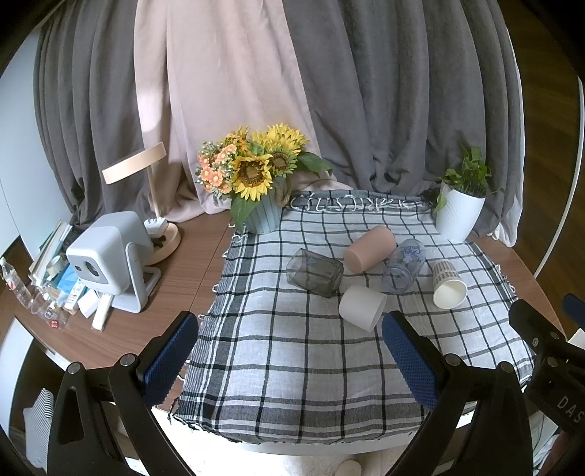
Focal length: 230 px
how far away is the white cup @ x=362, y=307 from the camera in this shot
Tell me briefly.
Somewhere near 32.3 centimetres.

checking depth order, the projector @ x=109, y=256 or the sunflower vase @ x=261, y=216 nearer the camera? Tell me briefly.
The projector is closest.

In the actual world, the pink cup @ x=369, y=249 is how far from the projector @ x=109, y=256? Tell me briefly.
The distance is about 50.0 centimetres.

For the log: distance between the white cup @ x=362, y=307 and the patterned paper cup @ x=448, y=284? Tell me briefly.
About 18.4 centimetres apart.

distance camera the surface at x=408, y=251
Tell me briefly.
39.7 centimetres.

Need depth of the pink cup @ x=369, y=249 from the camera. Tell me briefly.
Somewhere near 43.3 centimetres.

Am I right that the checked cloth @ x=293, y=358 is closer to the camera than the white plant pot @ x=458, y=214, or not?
Yes.

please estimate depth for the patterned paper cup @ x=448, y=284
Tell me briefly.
That's 33.5 centimetres.

